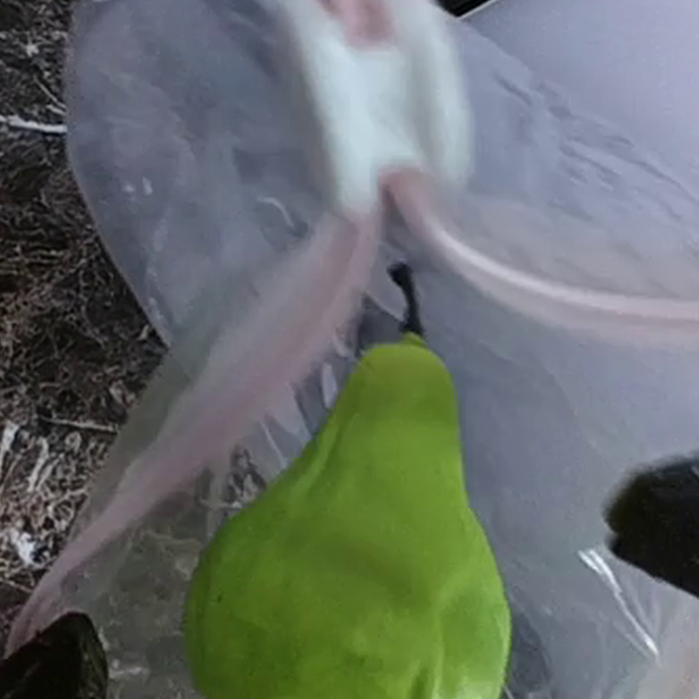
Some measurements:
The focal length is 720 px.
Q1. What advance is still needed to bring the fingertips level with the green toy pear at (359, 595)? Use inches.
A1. Around 0.7 inches forward.

